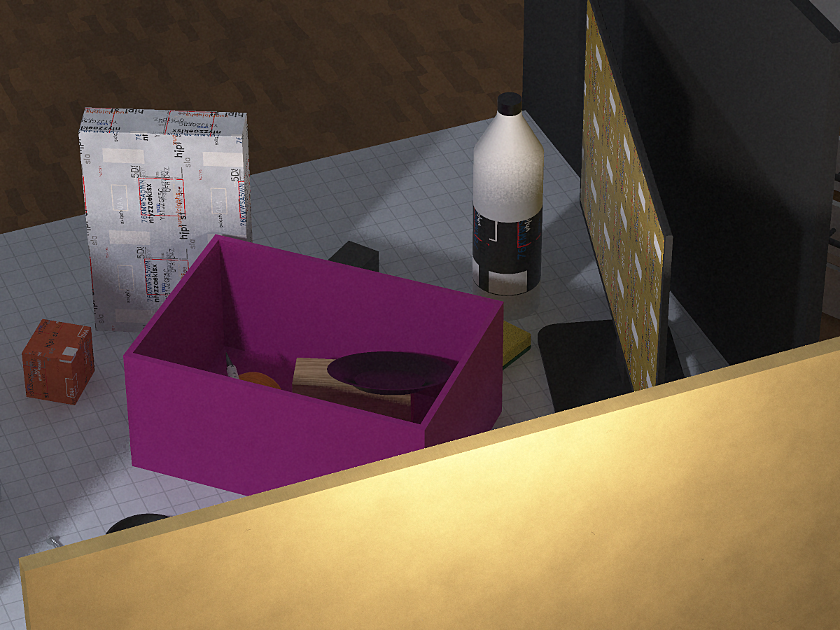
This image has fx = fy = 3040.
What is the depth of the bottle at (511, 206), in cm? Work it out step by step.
True span ≈ 8.6 cm
Edge pixels: (473, 206), (542, 206)
Apparent span = 542 - 473 = 69 px
Depth = focal length * true span / apparent span = 3040 * 8.6 / 69 = 378.9 cm
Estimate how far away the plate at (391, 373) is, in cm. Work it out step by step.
True span ≈ 14.8 cm
Edge pixels: (328, 373), (451, 373)
Apparent span = 451 - 328 = 123 px
Depth = focal length * true span / apparent span = 3040 * 14.8 / 123 = 365.8 cm
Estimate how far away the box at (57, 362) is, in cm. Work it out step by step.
True span ≈ 9.7 cm
Edge pixels: (51, 400), (64, 323)
Apparent span = sqrt((64 - 51)^2 + (400 - 323)^2) = 78 px
Depth = focal length * true span / apparent span = 3040 * 9.7 / 78 = 378.1 cm
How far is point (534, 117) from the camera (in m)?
4.26
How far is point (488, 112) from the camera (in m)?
5.65
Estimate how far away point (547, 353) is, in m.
3.83
